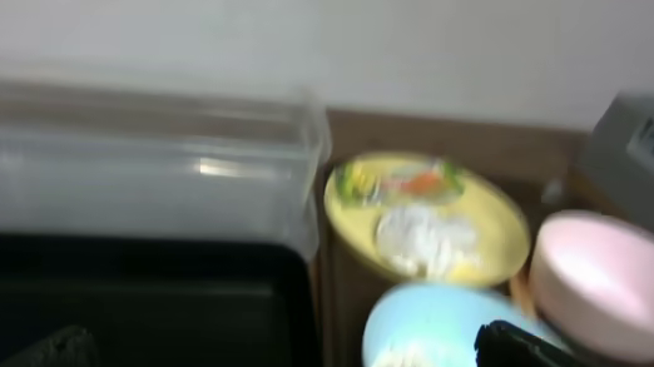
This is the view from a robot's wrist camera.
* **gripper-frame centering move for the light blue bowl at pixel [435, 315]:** 10.6 cm to the right, then 12.3 cm down
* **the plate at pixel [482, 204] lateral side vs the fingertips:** right
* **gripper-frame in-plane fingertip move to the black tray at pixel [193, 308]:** 6.4 cm to the left, then 12.2 cm down
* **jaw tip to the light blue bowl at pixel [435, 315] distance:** 22.1 cm
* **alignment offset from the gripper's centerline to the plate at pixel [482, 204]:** 20.1 cm to the right, then 11.1 cm down
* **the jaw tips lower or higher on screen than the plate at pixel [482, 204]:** lower
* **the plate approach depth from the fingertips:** 29.7 cm
